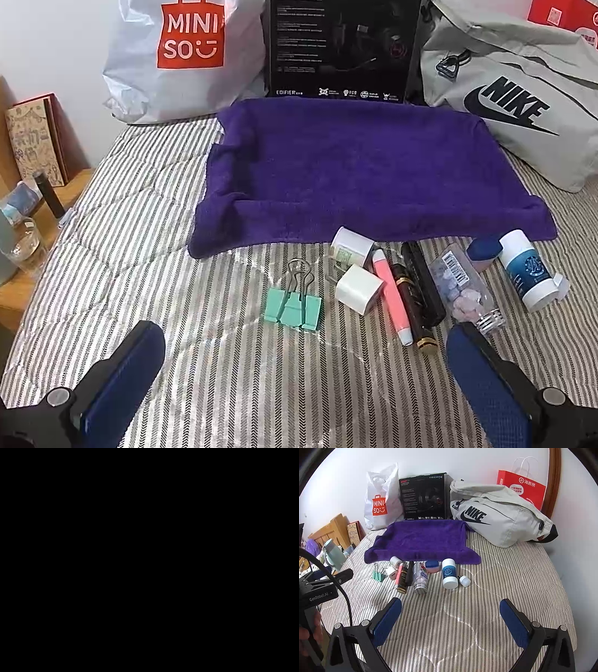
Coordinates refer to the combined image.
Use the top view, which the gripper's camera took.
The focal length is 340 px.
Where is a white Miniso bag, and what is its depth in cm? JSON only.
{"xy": [184, 16], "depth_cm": 32.7}
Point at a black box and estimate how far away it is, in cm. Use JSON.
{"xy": [344, 27], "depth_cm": 40.6}
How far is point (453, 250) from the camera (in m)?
0.261
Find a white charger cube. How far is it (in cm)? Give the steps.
Location: (358, 287)
Endpoints: (339, 278), (375, 299)
Size in pixels = √((375 - 339)² + (299 - 278)²) = 42 px
True size ≈ 3.2 cm
Distance = focal length · true size / size in pixels = 340 · 3.2 / 42 = 25.9 cm
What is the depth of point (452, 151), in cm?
41.1
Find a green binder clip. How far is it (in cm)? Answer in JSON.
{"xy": [293, 307], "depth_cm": 25.1}
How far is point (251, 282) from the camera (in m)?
0.278
